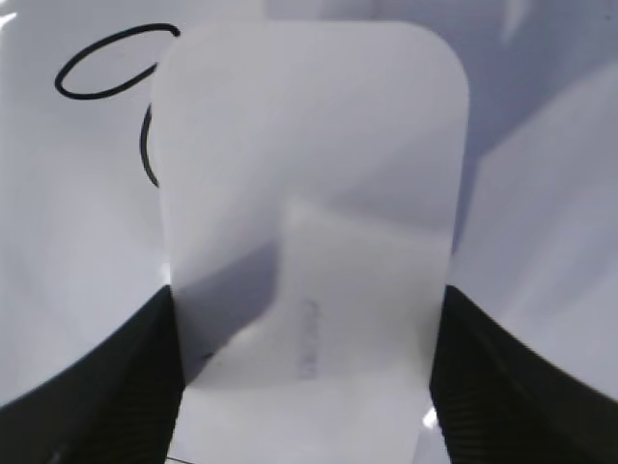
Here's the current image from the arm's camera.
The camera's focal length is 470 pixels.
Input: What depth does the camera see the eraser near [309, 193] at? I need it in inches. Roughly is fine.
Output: Approximately 4 inches.
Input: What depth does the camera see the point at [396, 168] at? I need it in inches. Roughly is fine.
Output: Approximately 4 inches.
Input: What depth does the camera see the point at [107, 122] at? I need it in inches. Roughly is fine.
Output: Approximately 7 inches.
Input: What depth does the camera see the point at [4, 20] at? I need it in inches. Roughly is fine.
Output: Approximately 6 inches.
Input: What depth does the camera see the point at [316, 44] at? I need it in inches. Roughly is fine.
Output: Approximately 3 inches.
